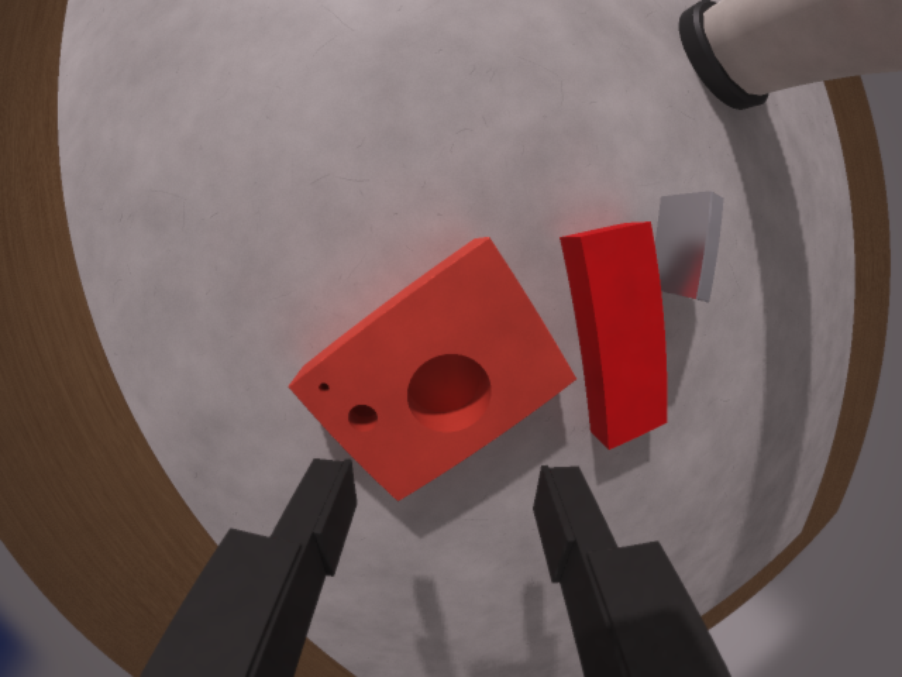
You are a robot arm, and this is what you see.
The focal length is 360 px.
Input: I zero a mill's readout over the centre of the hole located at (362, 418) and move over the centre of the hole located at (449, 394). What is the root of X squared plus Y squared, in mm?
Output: 41
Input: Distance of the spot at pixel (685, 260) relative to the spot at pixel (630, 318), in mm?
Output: 45
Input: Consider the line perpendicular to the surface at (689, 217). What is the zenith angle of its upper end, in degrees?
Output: 90
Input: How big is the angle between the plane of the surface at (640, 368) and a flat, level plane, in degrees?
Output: 0
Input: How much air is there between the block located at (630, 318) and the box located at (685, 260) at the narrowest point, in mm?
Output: 8
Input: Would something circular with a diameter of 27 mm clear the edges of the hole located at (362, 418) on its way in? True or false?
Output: false
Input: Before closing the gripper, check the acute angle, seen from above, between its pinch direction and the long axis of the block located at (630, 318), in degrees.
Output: 73
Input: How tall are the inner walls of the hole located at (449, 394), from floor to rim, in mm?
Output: 22
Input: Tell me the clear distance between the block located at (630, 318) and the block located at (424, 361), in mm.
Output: 18
